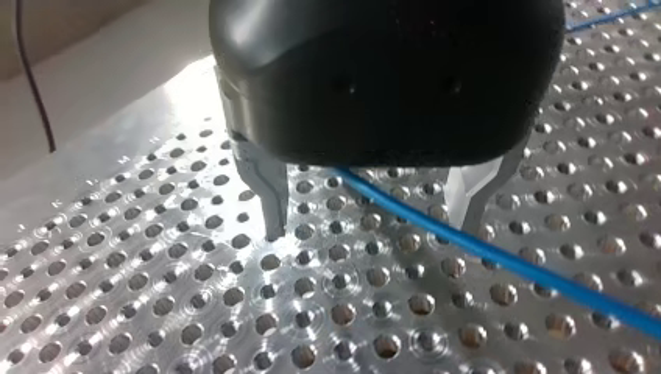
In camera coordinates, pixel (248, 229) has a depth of 20.9 centimetres.
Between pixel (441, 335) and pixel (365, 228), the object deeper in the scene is pixel (365, 228).
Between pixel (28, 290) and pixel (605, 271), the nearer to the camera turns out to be pixel (605, 271).
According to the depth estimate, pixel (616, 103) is 22.5 centimetres from the camera.
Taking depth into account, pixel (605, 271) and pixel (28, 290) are 23.1 centimetres apart.
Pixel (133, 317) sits 18.6 centimetres from the camera.
